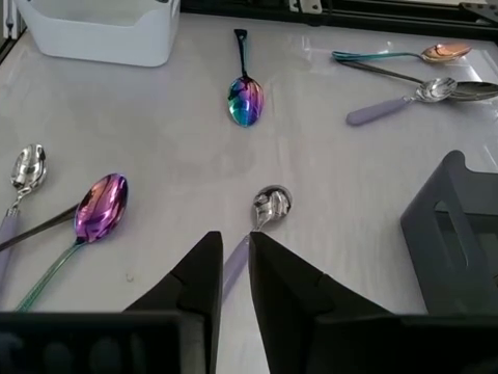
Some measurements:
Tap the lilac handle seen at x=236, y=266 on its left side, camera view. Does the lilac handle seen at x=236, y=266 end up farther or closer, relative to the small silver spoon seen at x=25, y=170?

Farther.

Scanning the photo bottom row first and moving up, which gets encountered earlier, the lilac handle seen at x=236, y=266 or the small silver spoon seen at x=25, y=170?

The lilac handle.

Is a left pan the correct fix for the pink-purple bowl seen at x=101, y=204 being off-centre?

Yes.

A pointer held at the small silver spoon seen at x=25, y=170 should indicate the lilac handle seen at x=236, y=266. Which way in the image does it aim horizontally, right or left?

Right.

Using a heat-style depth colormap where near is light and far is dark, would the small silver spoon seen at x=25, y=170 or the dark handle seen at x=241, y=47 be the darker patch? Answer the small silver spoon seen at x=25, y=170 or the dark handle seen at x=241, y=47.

The dark handle.

